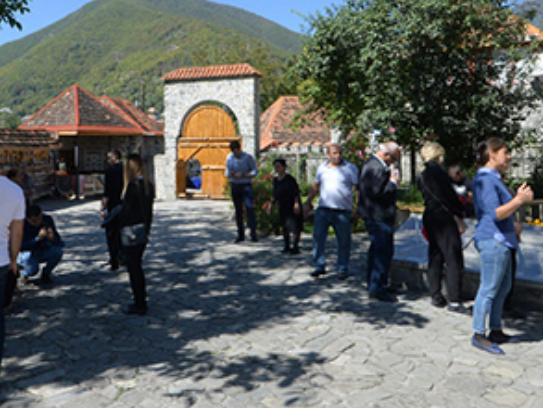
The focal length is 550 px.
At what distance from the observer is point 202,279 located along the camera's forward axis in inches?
306

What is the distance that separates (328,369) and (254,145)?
42.8ft

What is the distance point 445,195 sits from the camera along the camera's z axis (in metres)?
6.09

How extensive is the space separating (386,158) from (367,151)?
21.5ft

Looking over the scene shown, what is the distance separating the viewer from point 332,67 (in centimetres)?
1339

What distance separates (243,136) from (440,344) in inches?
498

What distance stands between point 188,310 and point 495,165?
3.43 metres

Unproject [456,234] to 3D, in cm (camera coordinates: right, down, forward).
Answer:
(188, 28, 635)

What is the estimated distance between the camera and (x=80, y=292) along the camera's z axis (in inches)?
272

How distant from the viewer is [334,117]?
47.7 feet

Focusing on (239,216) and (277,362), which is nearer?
(277,362)

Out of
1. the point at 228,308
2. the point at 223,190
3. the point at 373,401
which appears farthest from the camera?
the point at 223,190

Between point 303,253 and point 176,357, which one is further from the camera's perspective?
point 303,253

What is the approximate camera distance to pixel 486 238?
5371 mm

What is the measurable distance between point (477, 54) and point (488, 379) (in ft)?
29.9

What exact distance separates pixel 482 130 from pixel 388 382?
9.30 m

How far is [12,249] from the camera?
4.09 meters

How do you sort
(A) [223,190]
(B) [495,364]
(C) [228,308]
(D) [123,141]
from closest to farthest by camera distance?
(B) [495,364] < (C) [228,308] < (A) [223,190] < (D) [123,141]

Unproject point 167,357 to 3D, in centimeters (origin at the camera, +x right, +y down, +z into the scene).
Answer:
(-94, 133, 496)

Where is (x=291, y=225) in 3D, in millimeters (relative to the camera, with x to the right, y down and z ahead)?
(281, 326, 9558)

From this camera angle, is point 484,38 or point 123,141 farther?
point 123,141

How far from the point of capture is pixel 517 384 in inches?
186

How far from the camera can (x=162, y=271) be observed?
8.20 m
